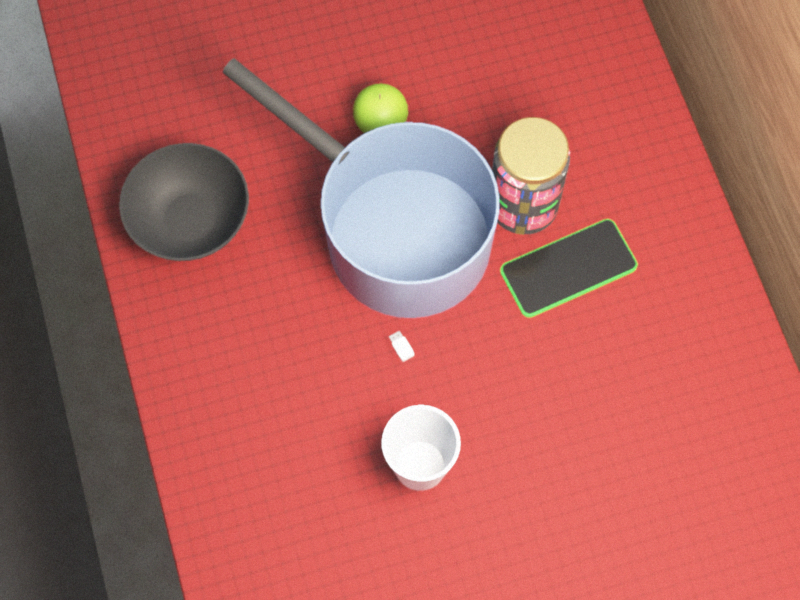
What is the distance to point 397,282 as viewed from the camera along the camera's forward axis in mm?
1588

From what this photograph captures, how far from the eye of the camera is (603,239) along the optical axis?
5.650 ft

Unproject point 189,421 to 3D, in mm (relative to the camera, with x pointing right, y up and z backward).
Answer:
(-240, -139, -1651)

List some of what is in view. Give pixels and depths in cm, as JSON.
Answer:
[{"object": "pot", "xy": [398, 209], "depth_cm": 174.2}, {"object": "bowl", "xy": [184, 201], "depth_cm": 174.6}]

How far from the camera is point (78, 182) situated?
273.5cm

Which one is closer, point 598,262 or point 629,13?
point 598,262

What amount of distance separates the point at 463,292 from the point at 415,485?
24.1cm

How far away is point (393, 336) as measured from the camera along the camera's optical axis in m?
1.681

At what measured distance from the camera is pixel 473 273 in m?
1.645

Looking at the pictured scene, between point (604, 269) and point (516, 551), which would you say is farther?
point (604, 269)

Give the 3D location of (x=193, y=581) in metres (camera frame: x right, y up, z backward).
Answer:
(-0.227, -0.309, -1.585)

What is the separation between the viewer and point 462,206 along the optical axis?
1.743m

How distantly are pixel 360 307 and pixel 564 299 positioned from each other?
0.786 feet

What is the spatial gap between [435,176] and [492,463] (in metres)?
0.363

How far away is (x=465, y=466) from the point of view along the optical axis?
5.351 ft

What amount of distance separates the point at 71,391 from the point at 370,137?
113.3 centimetres

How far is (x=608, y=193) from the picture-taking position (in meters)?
1.753
